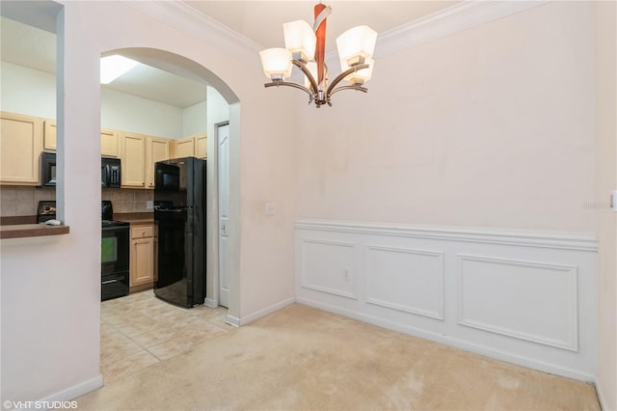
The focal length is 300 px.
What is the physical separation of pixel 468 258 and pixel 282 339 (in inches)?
65.8

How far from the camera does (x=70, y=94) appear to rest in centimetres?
177

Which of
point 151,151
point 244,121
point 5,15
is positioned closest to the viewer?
point 5,15

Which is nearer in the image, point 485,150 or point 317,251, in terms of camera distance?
point 485,150

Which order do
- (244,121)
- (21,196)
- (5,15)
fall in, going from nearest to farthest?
(5,15)
(244,121)
(21,196)

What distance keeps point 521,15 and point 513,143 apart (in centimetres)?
92

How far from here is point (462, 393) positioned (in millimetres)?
1824

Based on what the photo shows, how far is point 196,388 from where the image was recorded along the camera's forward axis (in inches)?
73.8

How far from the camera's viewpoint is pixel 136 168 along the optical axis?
13.8 ft

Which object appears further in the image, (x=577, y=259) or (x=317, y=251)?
(x=317, y=251)

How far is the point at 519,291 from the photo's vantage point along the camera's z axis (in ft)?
7.07

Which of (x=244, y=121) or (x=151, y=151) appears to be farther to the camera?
(x=151, y=151)

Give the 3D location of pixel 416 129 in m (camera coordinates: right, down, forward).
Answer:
(0.95, -0.67, 2.60)

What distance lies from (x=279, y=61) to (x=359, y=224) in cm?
176

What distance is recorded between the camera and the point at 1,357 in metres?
1.54

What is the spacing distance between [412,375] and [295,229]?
1.89 metres

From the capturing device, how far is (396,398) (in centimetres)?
177

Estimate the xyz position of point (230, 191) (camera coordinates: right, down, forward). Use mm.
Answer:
(-771, -139, 2939)

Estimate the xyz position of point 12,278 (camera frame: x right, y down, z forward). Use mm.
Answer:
(-1579, 388, 1576)

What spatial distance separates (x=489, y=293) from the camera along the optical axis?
7.44 ft

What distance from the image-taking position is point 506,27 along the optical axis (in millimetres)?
2207

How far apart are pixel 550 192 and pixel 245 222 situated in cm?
247

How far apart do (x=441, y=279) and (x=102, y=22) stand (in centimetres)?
309
